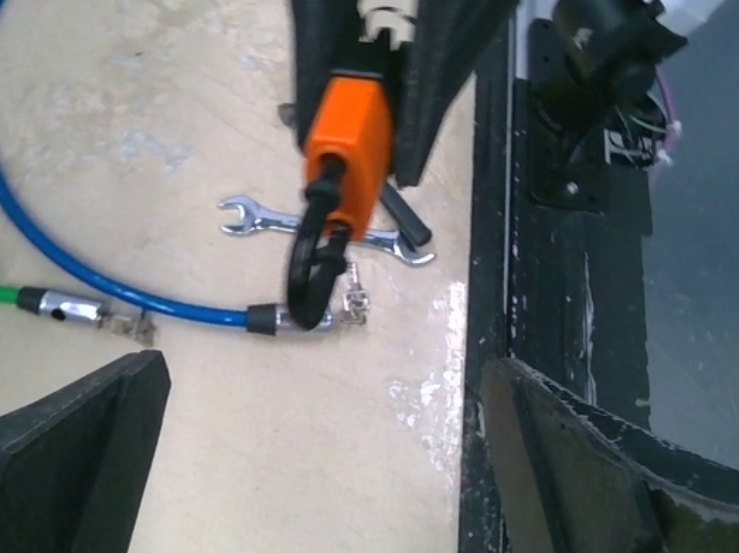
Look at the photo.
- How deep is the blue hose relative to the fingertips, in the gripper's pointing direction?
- 19.3 centimeters along the approach axis.
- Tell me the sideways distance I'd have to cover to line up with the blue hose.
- Looks like 14.4 centimeters to the left.
